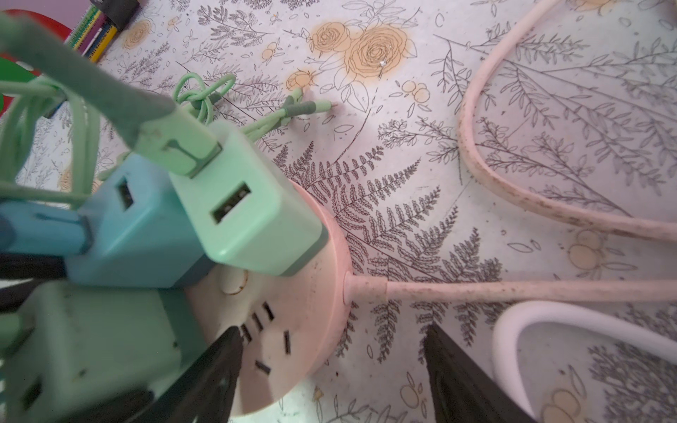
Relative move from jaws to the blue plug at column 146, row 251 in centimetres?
left 6.2 / up 3.8 / forward 0.4
